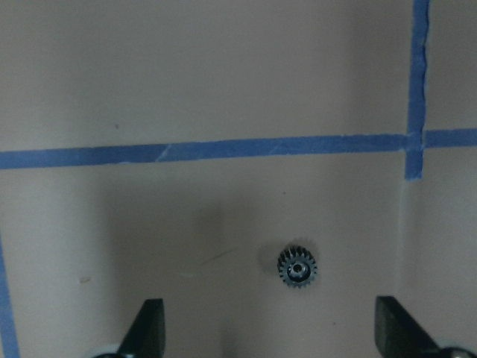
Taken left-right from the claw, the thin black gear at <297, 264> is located 2.0 cm right.
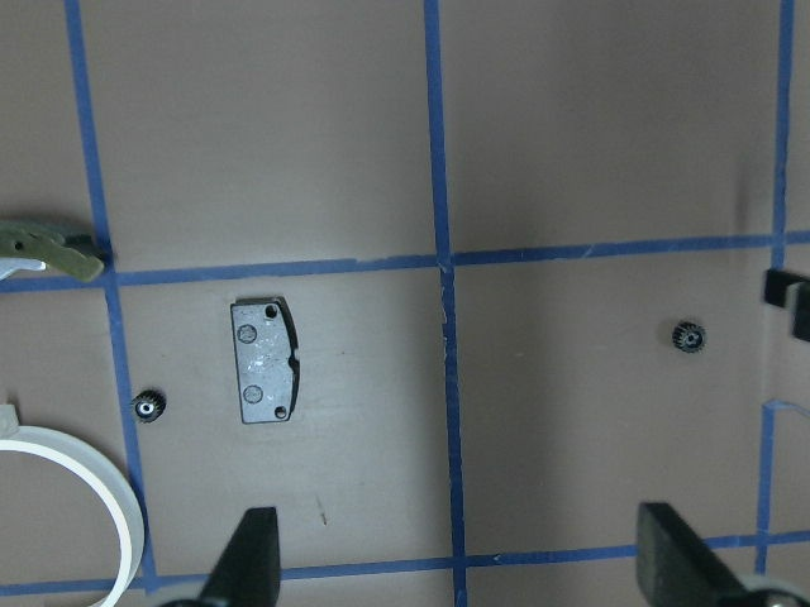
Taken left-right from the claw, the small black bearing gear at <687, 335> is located 18.9 cm right.
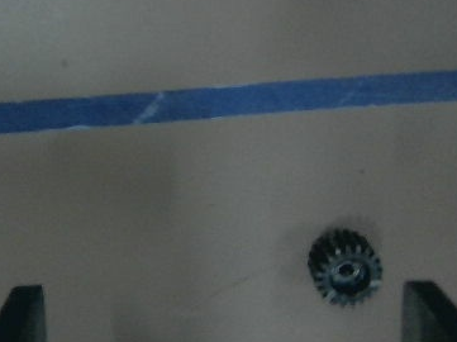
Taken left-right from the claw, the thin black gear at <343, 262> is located 4.3 cm right.
